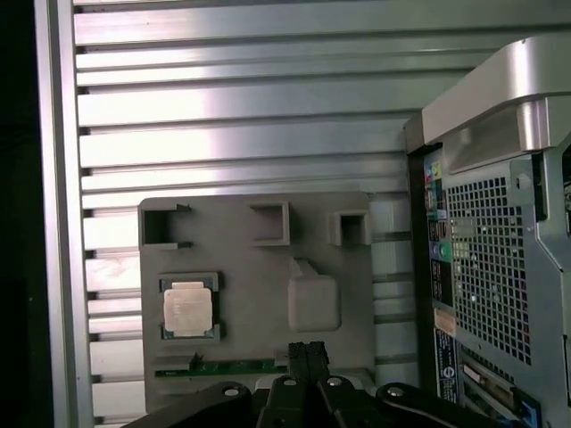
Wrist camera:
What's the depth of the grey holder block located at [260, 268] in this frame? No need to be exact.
333 mm

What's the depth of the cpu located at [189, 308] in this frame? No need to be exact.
316 mm

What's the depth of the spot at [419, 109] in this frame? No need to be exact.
344 mm

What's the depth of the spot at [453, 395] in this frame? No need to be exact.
323 mm

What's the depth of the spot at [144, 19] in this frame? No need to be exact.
341 mm

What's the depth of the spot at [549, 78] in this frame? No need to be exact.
175 mm

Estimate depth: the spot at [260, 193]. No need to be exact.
336 mm

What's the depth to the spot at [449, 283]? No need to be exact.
290 mm

